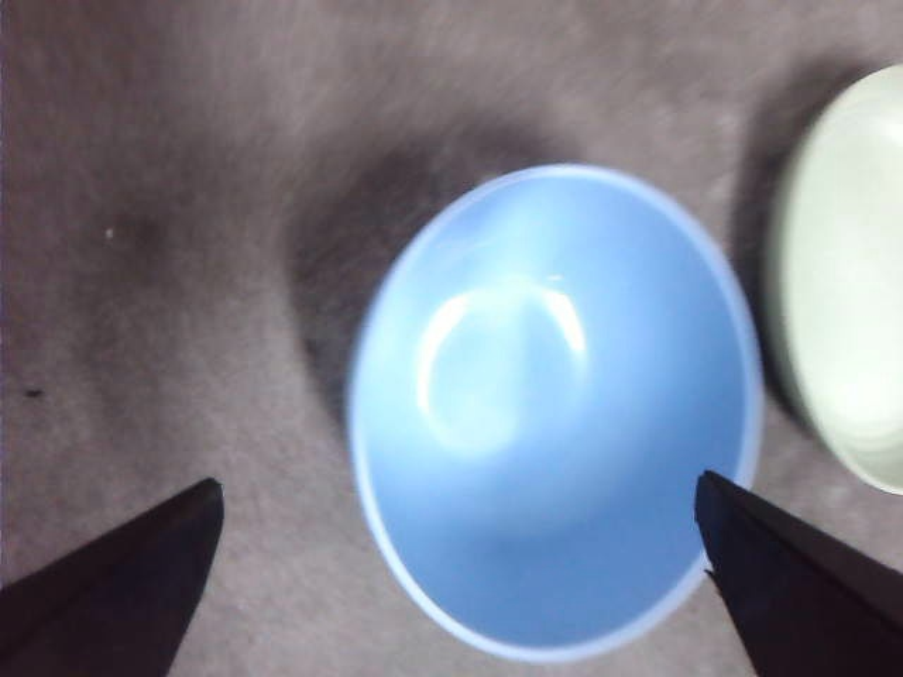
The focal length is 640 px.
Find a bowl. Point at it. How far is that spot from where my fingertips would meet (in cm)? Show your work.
Where the fingertips would meet: at (467, 492), depth ~ 12.3 cm
Bowl: at (552, 409), depth ~ 23.6 cm
Forward = object depth - fingertip depth = 23.6 - 12.3 = 11.3 cm
Right of the fingertips ~ 3.2 cm
Down from the fingertips ~ -0.4 cm
Total distance = sqrt(forward**2 + right**2 + down**2) = sqrt(11.3**2 + 3.2**2 + (-0.4)**2) = 11.8 cm
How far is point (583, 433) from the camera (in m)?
0.240
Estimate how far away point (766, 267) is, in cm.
27.2
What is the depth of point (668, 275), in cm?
21.8
